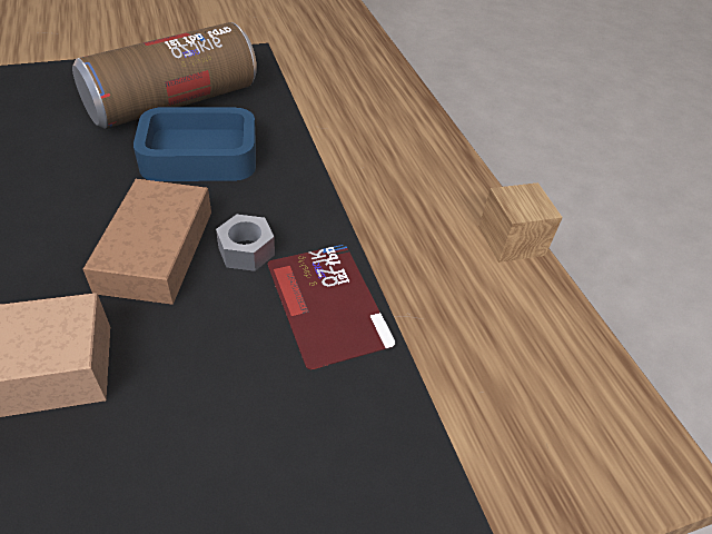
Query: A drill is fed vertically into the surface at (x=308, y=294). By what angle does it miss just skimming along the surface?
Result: 90 deg
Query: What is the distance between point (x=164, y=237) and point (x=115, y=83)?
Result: 15.1 cm
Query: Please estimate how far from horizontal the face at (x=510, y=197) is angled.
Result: 0 deg
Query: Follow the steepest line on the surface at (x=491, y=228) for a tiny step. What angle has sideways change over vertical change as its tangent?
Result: 0 deg
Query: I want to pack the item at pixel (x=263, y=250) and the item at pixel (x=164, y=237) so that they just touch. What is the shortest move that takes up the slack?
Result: 1.3 cm
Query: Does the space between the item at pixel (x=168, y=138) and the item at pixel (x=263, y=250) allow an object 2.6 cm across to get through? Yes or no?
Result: yes
